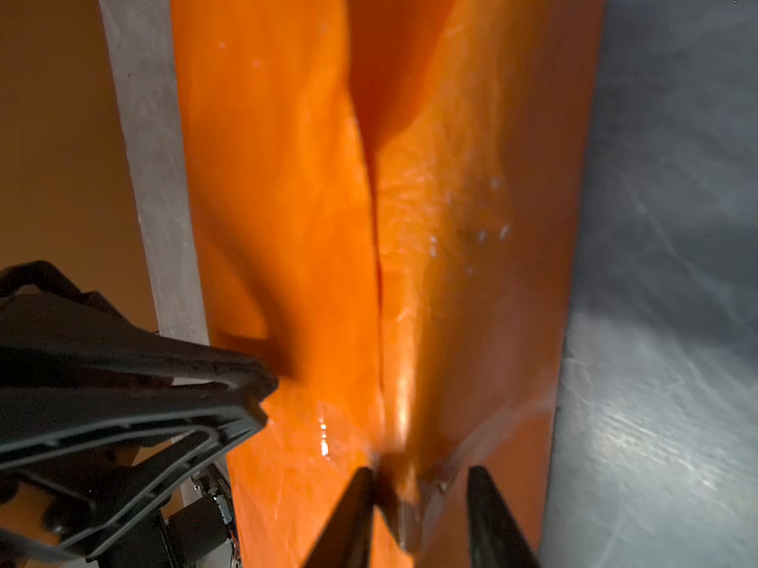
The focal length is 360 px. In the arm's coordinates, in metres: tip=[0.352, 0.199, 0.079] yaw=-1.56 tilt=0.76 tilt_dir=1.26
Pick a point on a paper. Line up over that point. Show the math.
Paper: pixel (445, 218)
Where the gripper would land: (421, 486)
Offset right in the picture ≈ 0.007 m
Offset up in the picture ≈ 0.066 m
Picture right, in the arm's axes = (cos(yaw), sin(yaw)) = (cos(-1.56), sin(-1.56)) = (0.011, -1.000)
Picture up, in the arm's axes = (-sin(yaw), cos(yaw)) = (1.000, 0.011)
Move = offset right · picture right + offset up · picture up = 0.007 · (0.011, -1.000) + 0.066 · (1.000, 0.011) = (0.066, -0.006) m
New position = tip + move = (0.352, 0.199) + (0.066, -0.006) = (0.418, 0.193) m
Distance to move = √(0.066² + (-0.006)²) = 0.066 m
Lined up before the move (within 0.02 m)? 0.066 ≥ 0.02, so no
